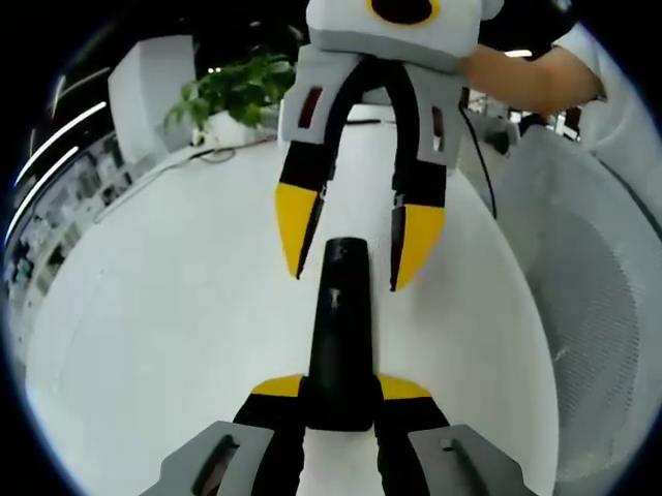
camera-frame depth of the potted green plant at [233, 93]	38 centimeters
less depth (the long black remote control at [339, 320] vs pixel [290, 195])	pixel [290, 195]
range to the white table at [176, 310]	16 centimeters
